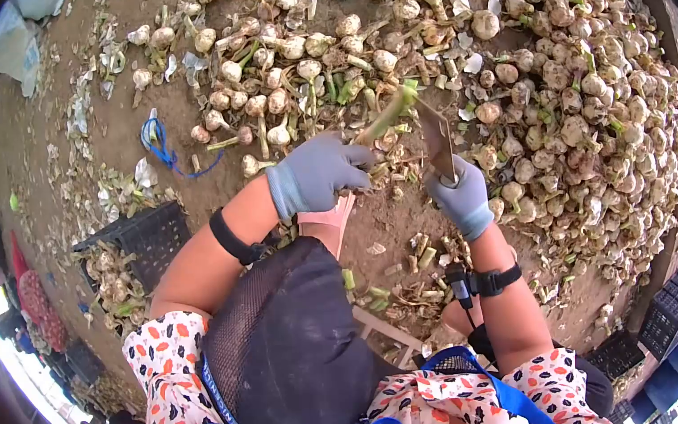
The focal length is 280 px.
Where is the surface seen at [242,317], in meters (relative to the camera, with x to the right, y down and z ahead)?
(-0.069, 0.073, 0.174)

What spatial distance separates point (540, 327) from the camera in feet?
0.932

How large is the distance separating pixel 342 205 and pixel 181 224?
1.377ft

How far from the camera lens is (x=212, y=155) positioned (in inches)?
22.84

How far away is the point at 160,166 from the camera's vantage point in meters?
0.589

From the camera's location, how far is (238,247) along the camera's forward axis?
32.1 cm

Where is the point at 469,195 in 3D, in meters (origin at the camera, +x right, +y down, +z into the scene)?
(0.172, -0.020, 0.335)

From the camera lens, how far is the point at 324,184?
32.1cm

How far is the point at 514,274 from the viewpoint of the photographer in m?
0.320

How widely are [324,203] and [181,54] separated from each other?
54.5 cm

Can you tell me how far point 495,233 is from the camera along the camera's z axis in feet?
1.103

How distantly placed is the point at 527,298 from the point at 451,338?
481mm

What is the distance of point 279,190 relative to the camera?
0.317 m

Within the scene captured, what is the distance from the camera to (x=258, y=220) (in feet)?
1.025

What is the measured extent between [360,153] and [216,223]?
0.198 metres

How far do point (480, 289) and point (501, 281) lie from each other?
33mm

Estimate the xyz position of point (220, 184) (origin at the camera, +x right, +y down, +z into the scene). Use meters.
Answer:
(-0.283, -0.060, 0.609)

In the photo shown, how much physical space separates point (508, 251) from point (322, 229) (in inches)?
12.85
